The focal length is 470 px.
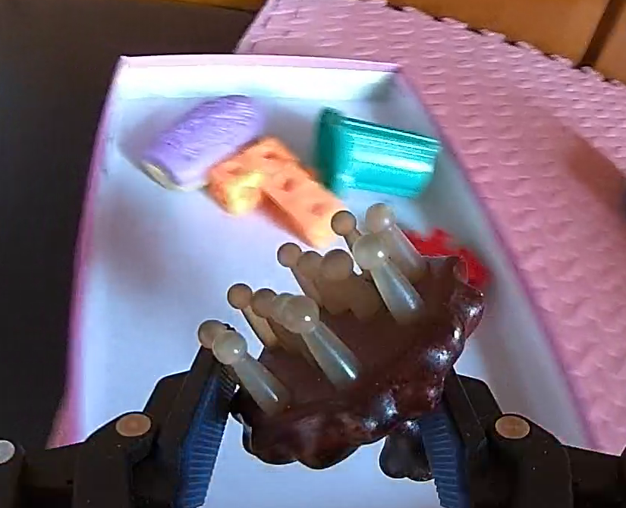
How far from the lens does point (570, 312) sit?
23.1 centimetres

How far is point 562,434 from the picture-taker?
168 millimetres

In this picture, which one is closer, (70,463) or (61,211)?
(70,463)

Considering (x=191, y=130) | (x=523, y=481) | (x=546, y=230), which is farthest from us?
(x=546, y=230)

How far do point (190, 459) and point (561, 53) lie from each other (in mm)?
554

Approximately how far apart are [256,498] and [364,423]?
9.1 centimetres

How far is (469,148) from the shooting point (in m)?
0.302

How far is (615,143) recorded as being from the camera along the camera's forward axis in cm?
35.8

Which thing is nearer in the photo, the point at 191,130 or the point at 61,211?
the point at 191,130

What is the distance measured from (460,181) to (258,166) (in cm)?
10.6

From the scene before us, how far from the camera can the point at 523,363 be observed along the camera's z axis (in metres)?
0.195

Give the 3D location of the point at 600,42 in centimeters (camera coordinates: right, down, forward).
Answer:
(33.5, -23.9, 42.5)

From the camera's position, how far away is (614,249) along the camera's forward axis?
27.0 centimetres

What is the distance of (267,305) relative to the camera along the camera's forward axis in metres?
0.104

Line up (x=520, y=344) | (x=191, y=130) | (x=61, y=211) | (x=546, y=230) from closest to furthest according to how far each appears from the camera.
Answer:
1. (x=520, y=344)
2. (x=191, y=130)
3. (x=61, y=211)
4. (x=546, y=230)

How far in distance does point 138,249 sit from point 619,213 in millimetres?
324

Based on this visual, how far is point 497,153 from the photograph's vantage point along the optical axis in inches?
12.05

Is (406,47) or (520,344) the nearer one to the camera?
(520,344)

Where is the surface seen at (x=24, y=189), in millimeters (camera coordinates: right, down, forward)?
(-180, -36, 249)

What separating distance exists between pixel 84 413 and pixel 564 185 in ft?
1.056

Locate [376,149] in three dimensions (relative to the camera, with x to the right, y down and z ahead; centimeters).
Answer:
(3.2, -5.1, 22.6)

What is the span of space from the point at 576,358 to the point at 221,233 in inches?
7.57

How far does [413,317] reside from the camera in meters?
0.097
